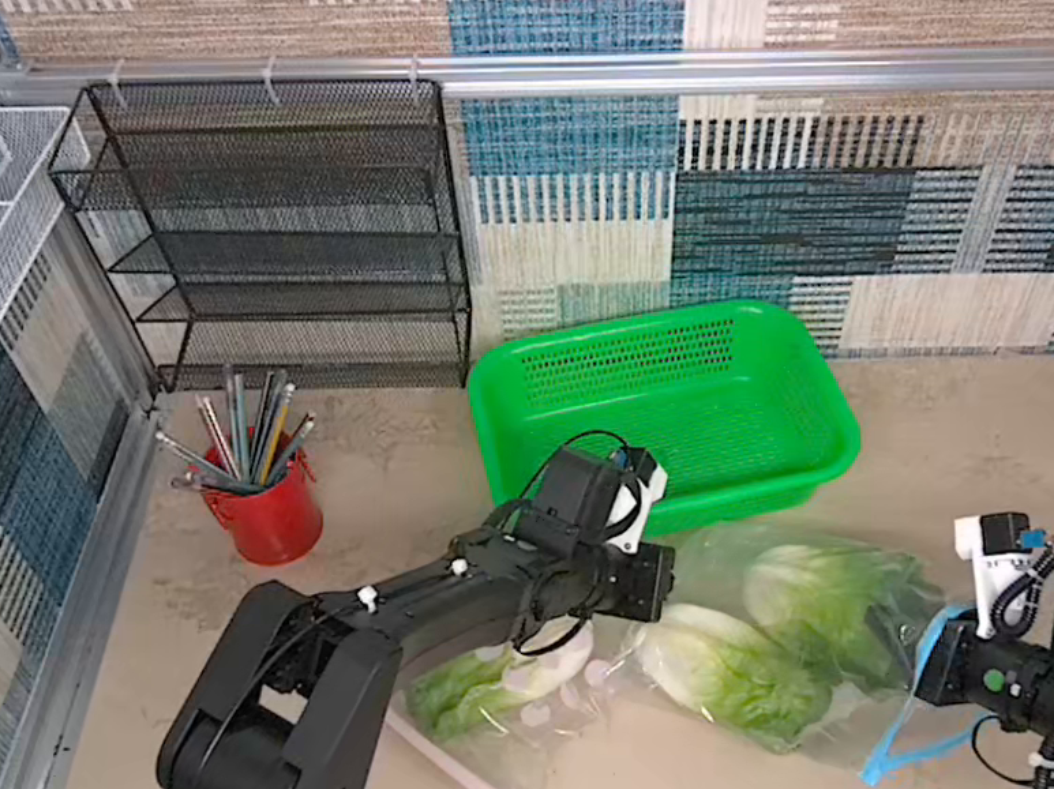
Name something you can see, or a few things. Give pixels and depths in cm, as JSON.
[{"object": "red pencil cup", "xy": [277, 523], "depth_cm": 106.0}, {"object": "green plastic basket", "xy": [728, 405], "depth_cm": 119.0}, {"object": "coloured pencils bundle", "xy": [267, 449], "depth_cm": 102.4}]
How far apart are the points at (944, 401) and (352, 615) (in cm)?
84.0
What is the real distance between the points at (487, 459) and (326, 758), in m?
0.53
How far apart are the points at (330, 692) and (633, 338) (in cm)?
69.1
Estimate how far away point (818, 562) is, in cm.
90.4
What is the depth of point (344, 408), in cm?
119.9
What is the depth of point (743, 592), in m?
0.95
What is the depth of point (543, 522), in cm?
78.8
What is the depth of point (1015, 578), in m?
0.75
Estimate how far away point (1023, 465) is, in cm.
113.4
